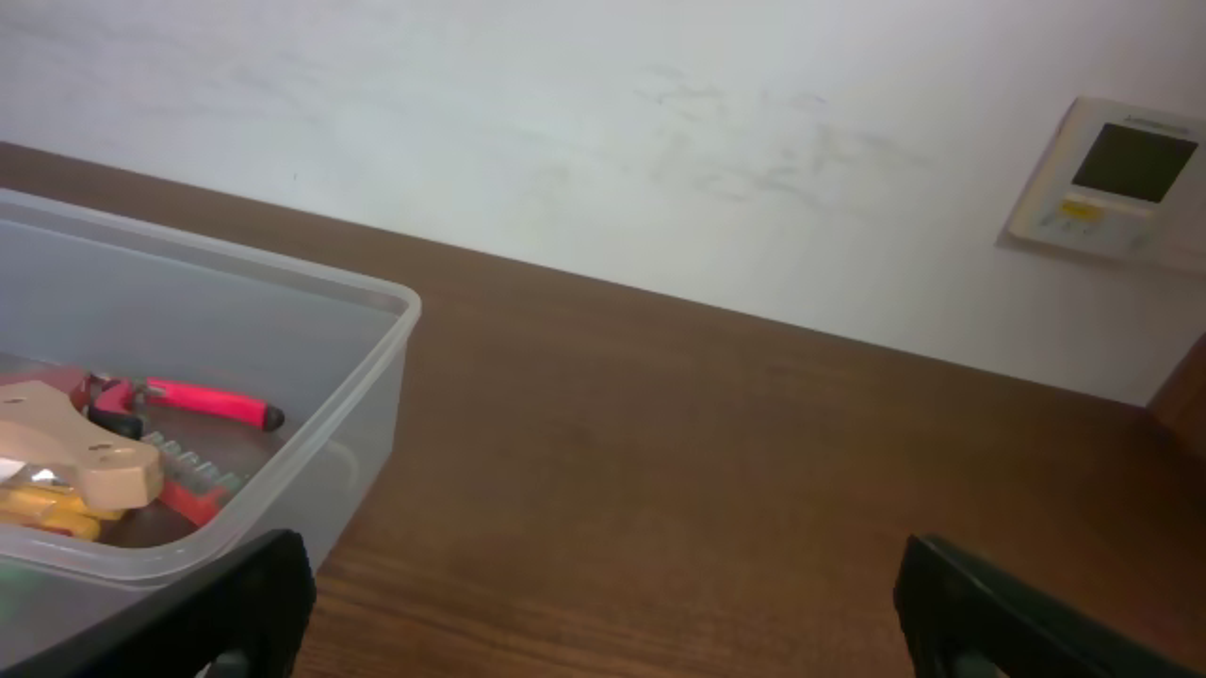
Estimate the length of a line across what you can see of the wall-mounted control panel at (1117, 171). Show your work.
Physical span ≈ 12.8 cm
Endpoints: (1101, 254), (1131, 106)
Span in pixels = √((1131 − 1101)² + (254 − 106)²) = 151 px
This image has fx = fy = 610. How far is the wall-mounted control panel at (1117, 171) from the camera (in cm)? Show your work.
Depth = focal length × physical span ÷ span in pixels = 610 × 12.8 ÷ 151 = 51.7 cm
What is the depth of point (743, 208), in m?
0.587
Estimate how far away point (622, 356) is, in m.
0.506
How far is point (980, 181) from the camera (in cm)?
54.8
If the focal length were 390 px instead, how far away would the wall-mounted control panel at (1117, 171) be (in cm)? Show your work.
Depth = focal length × physical span ÷ span in pixels = 390 × 12.8 ÷ 151 = 33.1 cm
